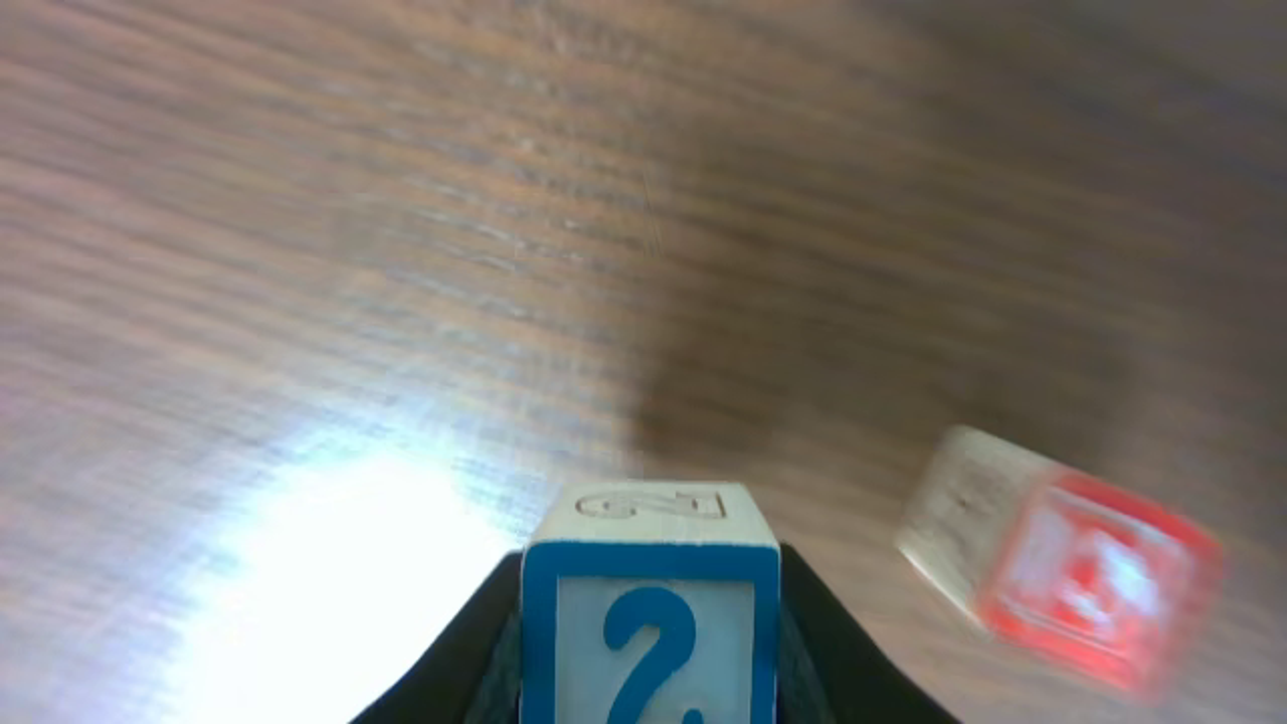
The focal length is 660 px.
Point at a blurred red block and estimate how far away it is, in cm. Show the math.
Position in the image: (1066, 570)
Opposite edges: (1019, 644), (1093, 477)
Size in pixels = √((1093 - 1019)² + (644 - 477)²) = 183 px
True size ≈ 3.0 cm
Distance = focal length × true size / size in pixels = 660 × 3.0 / 183 = 10.8 cm
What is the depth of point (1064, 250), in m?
0.131
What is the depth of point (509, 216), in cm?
12.8
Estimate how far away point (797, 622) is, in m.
0.070
